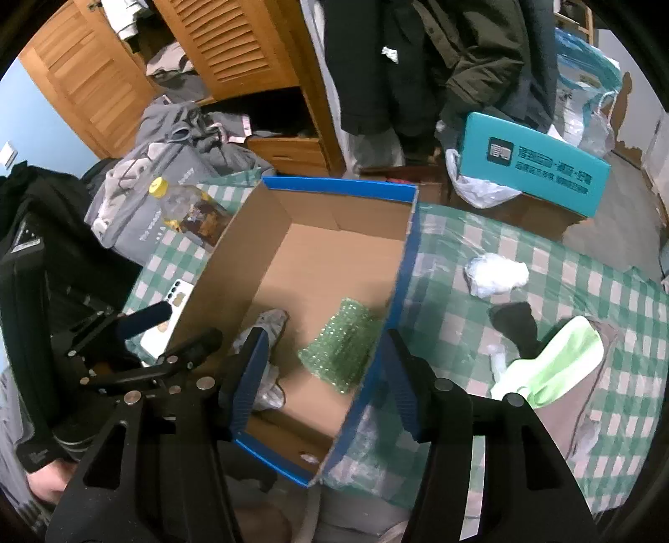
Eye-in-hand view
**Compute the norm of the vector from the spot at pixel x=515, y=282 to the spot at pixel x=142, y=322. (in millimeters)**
401

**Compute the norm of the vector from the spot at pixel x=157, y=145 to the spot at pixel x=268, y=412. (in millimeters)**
702

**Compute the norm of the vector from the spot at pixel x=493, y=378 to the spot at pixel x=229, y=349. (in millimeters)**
370

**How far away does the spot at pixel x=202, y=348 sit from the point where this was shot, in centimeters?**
15

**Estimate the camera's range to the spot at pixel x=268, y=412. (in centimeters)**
30

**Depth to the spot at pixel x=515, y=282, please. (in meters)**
0.26

